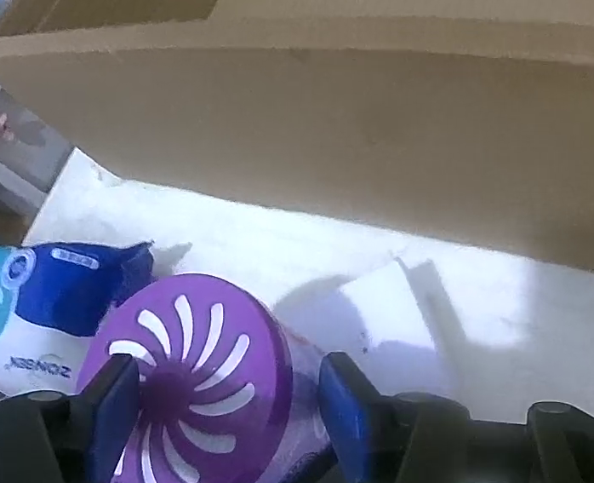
Operator: Roughly how much farther back than pixel (471, 192) is pixel (379, 335)?
Robot: 3.8 centimetres
Operator: Say the depth of the open brown cardboard box at (448, 120).
Robot: 15.4 centimetres
Operator: How far into the scene is pixel (239, 329), counting from the camera?
Robot: 13.0 centimetres
Operator: How far away from the viewer does pixel (194, 43) sit?
Robot: 16.2 centimetres
Operator: Tell me the distance from the viewpoint to pixel (58, 320).
Robot: 22.4 centimetres
